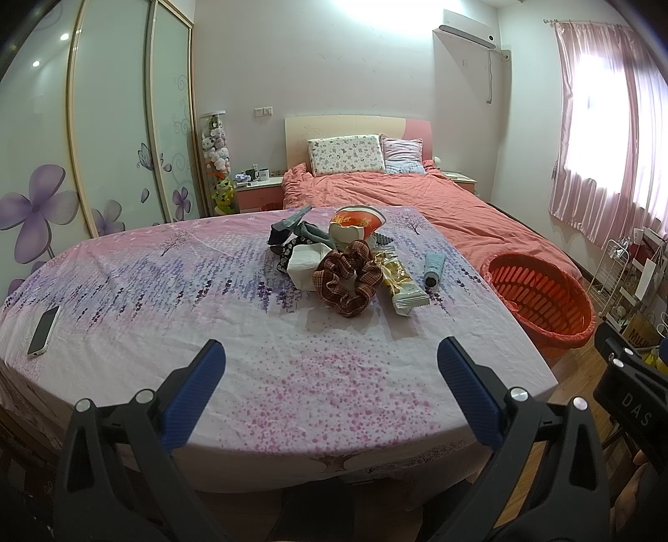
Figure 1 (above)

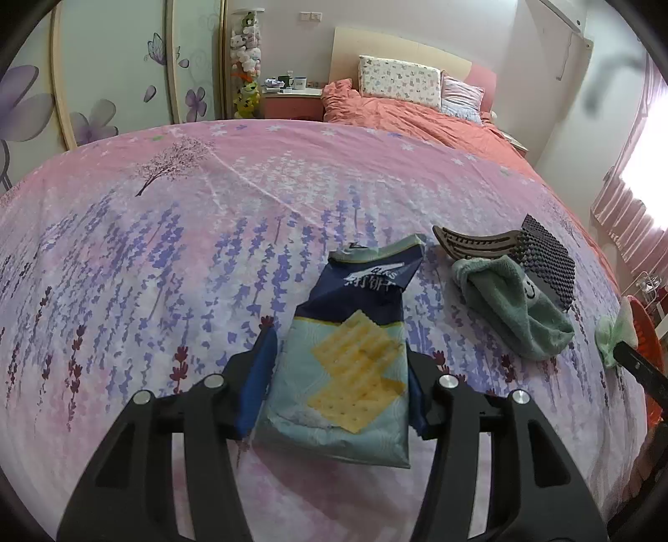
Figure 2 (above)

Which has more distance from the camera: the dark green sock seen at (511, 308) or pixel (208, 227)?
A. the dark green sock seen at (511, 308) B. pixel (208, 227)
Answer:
B
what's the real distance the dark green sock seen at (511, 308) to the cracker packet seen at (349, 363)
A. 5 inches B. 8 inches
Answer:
A
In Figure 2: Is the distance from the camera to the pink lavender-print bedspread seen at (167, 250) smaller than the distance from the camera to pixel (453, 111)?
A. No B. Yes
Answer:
B
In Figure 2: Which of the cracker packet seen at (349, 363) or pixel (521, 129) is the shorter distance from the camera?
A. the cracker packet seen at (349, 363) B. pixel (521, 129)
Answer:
A
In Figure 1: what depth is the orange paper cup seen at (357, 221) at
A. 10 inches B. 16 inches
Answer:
B
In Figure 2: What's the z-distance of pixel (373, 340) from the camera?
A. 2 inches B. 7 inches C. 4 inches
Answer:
C
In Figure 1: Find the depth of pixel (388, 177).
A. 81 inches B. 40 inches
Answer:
A
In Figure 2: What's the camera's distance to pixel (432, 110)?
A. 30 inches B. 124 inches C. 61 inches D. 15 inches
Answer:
C
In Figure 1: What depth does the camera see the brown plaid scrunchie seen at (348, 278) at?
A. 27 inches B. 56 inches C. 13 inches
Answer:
C
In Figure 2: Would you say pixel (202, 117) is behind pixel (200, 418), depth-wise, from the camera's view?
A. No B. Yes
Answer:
B
